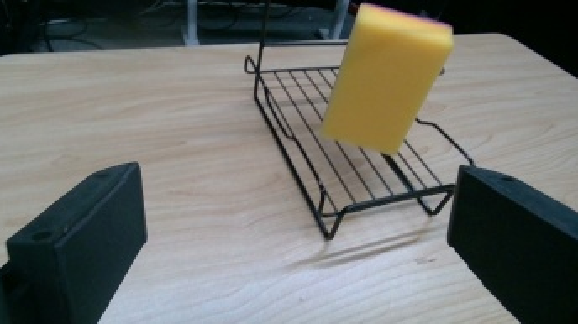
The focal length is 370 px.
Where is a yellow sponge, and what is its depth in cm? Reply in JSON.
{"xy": [399, 46], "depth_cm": 25.7}
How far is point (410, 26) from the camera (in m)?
0.25
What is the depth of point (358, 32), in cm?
25.7
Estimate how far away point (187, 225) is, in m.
0.28
